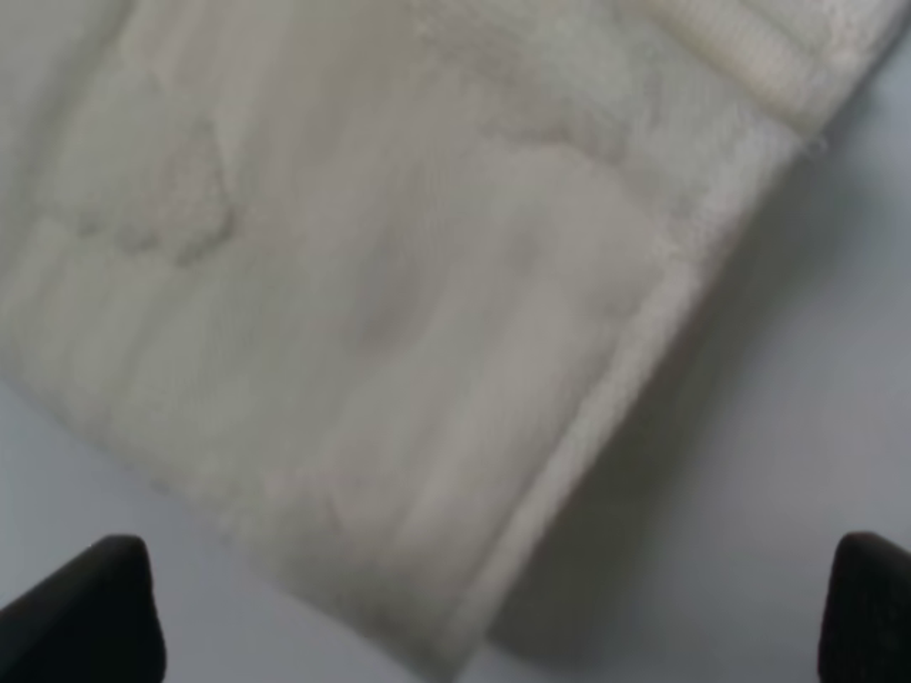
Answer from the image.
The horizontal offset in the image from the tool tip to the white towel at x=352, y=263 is 0.021 meters left.
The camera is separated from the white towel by 0.138 meters.
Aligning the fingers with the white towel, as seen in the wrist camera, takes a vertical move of 0.034 meters up.
